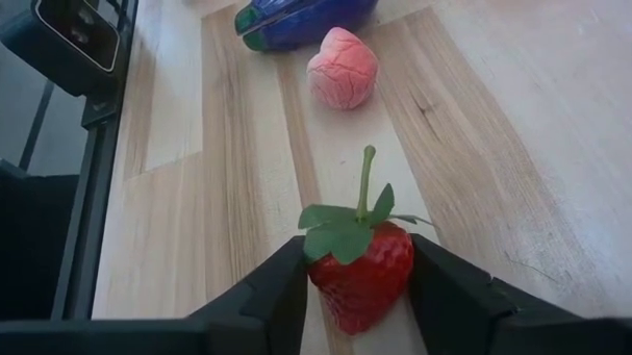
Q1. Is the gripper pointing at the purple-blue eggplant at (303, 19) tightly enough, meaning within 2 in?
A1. No

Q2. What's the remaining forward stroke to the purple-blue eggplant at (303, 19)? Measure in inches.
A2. Approximately 3.1 in.

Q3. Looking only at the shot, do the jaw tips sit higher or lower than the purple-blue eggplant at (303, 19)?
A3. In the shot, the jaw tips appear lower than the purple-blue eggplant at (303, 19).

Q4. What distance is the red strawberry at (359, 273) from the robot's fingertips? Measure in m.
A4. About 0.018 m straight-line.

